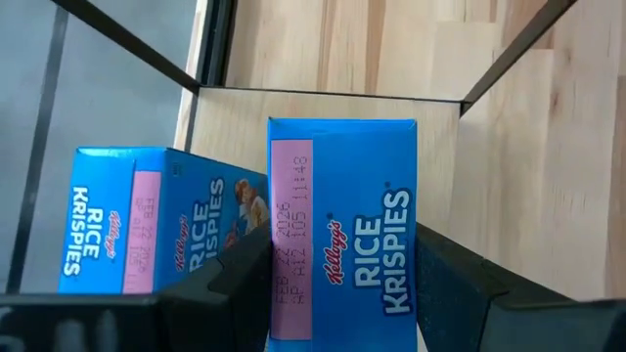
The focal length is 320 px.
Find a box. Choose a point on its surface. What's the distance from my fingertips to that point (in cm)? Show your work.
Where the fingertips would meet: pixel (344, 234), depth ≈ 11.0 cm
Box: pixel (342, 166), depth ≈ 8.8 cm
Ahead = object depth - fingertip depth = 8.8 - 11.0 = -2.2 cm
Right of the fingertips ≈ -0.2 cm
Down from the fingertips ≈ -2.2 cm
Straight-line distance = sqrt(ahead^2 + right^2 + down^2) = sqrt((-2.2)^2 + (-0.2)^2 + (-2.2)^2) = 3.1 cm
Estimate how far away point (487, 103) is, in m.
0.252
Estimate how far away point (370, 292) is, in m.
0.087
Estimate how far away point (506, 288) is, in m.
0.062
